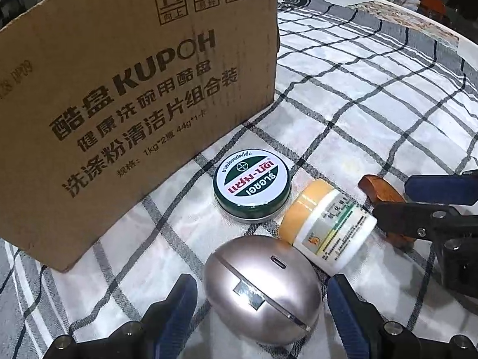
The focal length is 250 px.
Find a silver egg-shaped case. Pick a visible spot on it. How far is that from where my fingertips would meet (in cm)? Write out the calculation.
Where the fingertips would meet: pixel (261, 280), depth ≈ 13.1 cm
Silver egg-shaped case: pixel (264, 289), depth ≈ 11.0 cm
Ahead = object depth − fingertip depth = 11.0 − 13.1 = -2.1 cm
Right of the fingertips ≈ 0.1 cm
Down from the fingertips ≈ -0.2 cm
Straight-line distance = √(ahead² + right² + down²) = √((-2.1)² + 0.1² + (-0.2)²) = 2.1 cm
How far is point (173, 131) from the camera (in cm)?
15.0
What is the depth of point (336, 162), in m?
0.180
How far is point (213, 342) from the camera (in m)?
0.124
